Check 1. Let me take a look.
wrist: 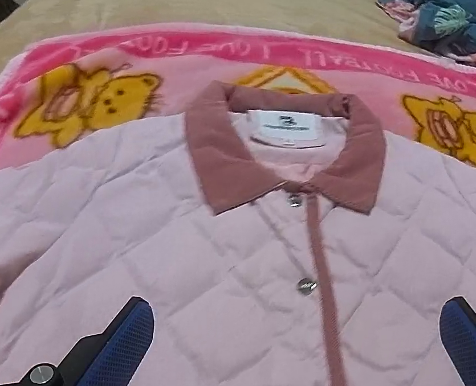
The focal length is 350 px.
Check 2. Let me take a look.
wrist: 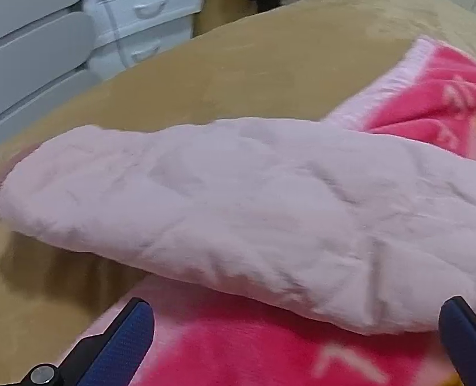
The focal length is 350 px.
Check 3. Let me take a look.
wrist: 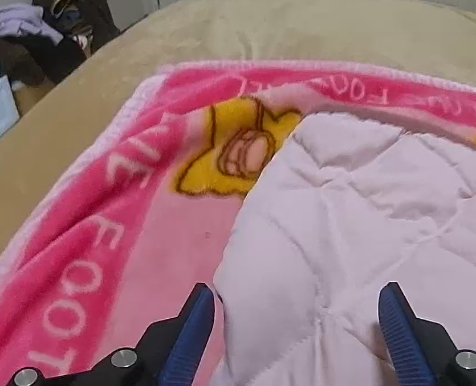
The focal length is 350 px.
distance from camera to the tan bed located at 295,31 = 78.6 cm.
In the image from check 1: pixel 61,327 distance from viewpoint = 24.3 cm.
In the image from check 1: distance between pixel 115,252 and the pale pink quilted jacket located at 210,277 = 8.8 cm.
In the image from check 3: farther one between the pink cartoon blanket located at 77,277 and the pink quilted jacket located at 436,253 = The pink cartoon blanket.
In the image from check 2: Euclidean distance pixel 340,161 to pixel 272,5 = 147.3 cm.
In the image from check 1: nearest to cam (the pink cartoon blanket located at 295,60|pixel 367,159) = Pixel 367,159.
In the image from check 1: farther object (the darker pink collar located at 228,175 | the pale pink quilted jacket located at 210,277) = The darker pink collar.
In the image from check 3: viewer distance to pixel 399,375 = 8.0 cm.
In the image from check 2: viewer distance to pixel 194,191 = 19.5 cm.
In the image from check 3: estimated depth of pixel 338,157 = 22.9 cm.
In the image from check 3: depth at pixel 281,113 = 42.4 cm.
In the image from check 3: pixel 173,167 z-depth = 36.7 cm.
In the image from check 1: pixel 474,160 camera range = 43.1 cm.
